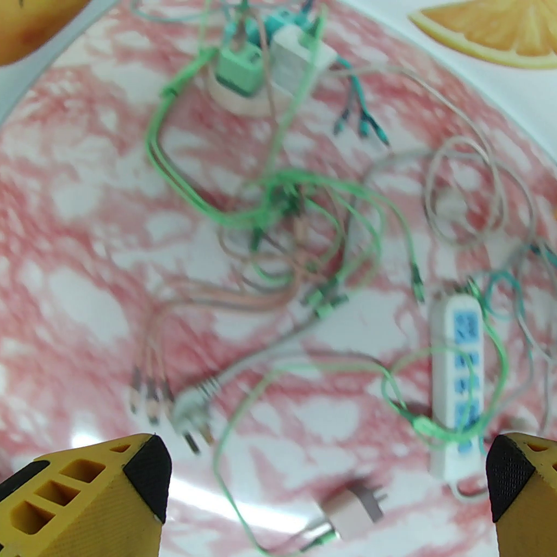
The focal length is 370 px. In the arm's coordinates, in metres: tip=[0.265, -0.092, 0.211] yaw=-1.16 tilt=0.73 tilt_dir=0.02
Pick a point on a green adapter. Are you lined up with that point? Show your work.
Green adapter: at (237, 67)
Where the gripper would land if lowered vertically: (225, 382)
Error right in the picture ≈ -0.017 m, after correcting for the viewing angle (in raw pixels, the point is right of the landing spot)
Error up in the picture ≈ 0.247 m
Picture right, in the arm's axes = (cos(yaw), sin(yaw)) = (cos(-1.16), sin(-1.16)) = (0.399, -0.917)
Picture up, in the arm's axes = (-sin(yaw), cos(yaw)) = (0.917, 0.399)
Move = error right × picture right + error up × picture up = -0.017 × (0.399, -0.917) + 0.247 × (0.917, 0.399) = (0.220, 0.114) m
Target = tip + move = (0.265, -0.092) + (0.220, 0.114) = (0.485, 0.022) m
Distance to move = √(0.220² + 0.114²) = 0.248 m
Lined up (within 0.02 m)? 0.248 ≥ 0.02, so no
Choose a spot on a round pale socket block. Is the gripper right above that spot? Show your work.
Round pale socket block: at (251, 106)
Where the gripper would land if lowered vertically: (225, 382)
Error right in the picture ≈ 0.005 m
Error up in the picture ≈ 0.244 m
Picture right, in the arm's axes = (cos(yaw), sin(yaw)) = (cos(-1.16), sin(-1.16)) = (0.399, -0.917)
Picture up, in the arm's axes = (-sin(yaw), cos(yaw)) = (0.917, 0.399)
Move = error right × picture right + error up × picture up = 0.005 × (0.399, -0.917) + 0.244 × (0.917, 0.399) = (0.226, 0.093) m
Target = tip + move = (0.265, -0.092) + (0.226, 0.093) = (0.491, 0.001) m
Distance to move = √(0.226² + 0.093²) = 0.244 m
Lined up (within 0.02 m)? 0.244 ≥ 0.02, so no
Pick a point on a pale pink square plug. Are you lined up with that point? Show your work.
Pale pink square plug: at (353, 515)
Where the gripper would land if lowered vertically: (225, 382)
Error right in the picture ≈ 0.103 m
Error up in the picture ≈ -0.124 m
Picture right, in the arm's axes = (cos(yaw), sin(yaw)) = (cos(-1.16), sin(-1.16)) = (0.399, -0.917)
Picture up, in the arm's axes = (-sin(yaw), cos(yaw)) = (0.917, 0.399)
Move = error right × picture right + error up × picture up = 0.103 × (0.399, -0.917) + (-0.124) × (0.917, 0.399) = (-0.073, -0.144) m
Target = tip + move = (0.265, -0.092) + (-0.073, -0.144) = (0.192, -0.236) m
Distance to move = √((-0.073)² + (-0.144)²) = 0.161 m
Lined up (within 0.02 m)? 0.161 ≥ 0.02, so no
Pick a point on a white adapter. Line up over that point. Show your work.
White adapter: at (298, 60)
Where the gripper would land if lowered vertically: (225, 382)
Error right in the picture ≈ 0.031 m
Error up in the picture ≈ 0.257 m
Picture right, in the arm's axes = (cos(yaw), sin(yaw)) = (cos(-1.16), sin(-1.16)) = (0.399, -0.917)
Picture up, in the arm's axes = (-sin(yaw), cos(yaw)) = (0.917, 0.399)
Move = error right × picture right + error up × picture up = 0.031 × (0.399, -0.917) + 0.257 × (0.917, 0.399) = (0.248, 0.074) m
Target = tip + move = (0.265, -0.092) + (0.248, 0.074) = (0.513, -0.018) m
Distance to move = √(0.248² + 0.074²) = 0.259 m
Lined up already (within 0.02 m)? 0.259 ≥ 0.02, so no
